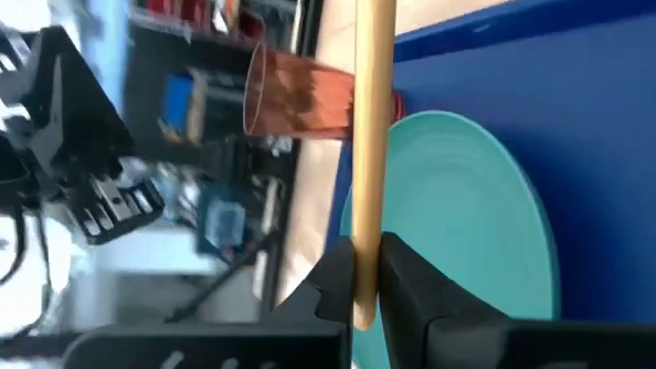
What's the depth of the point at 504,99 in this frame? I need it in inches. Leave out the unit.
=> 10.5
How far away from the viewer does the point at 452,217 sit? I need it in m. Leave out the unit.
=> 0.296
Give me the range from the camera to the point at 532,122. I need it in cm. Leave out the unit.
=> 24.3
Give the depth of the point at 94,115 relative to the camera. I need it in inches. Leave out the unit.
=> 9.5
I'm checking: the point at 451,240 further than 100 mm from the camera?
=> Yes
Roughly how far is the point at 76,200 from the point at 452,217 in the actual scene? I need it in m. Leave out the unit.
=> 0.286
